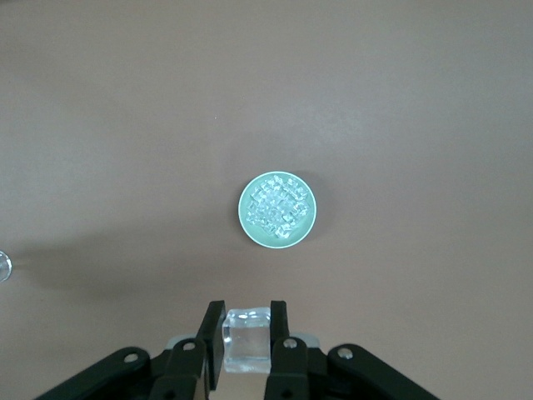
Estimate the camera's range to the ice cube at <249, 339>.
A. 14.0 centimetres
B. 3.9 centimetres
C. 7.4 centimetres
A
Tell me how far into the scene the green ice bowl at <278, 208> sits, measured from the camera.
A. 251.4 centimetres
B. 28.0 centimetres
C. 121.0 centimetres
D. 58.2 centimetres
D
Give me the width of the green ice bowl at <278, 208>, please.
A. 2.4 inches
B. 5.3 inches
B
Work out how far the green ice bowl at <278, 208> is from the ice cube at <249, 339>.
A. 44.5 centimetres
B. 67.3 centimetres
A
